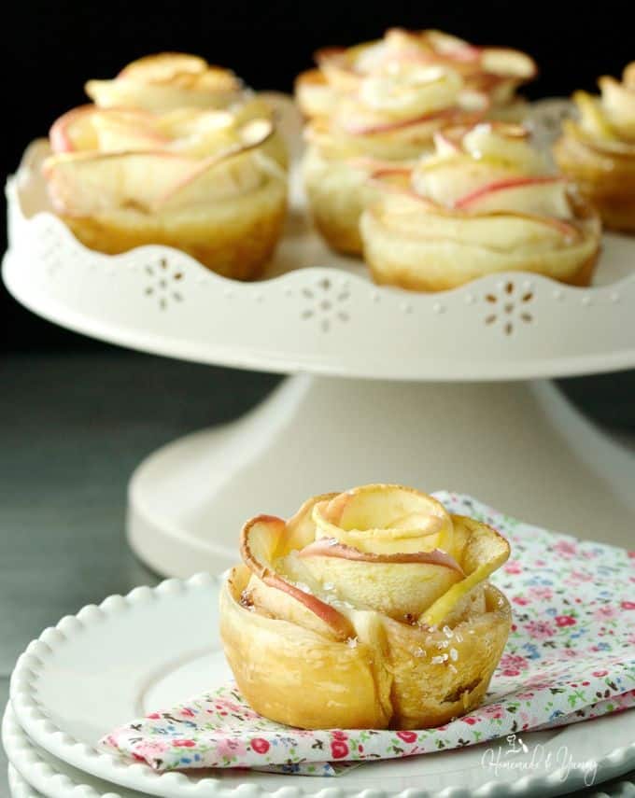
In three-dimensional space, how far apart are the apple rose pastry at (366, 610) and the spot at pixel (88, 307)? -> about 27.3 cm
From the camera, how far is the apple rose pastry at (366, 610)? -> about 66.4 cm
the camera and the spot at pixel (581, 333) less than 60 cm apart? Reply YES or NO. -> NO
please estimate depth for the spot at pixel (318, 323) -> about 87.0 cm
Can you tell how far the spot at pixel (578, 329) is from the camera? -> about 87.2 cm
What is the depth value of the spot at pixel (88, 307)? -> about 90.6 cm
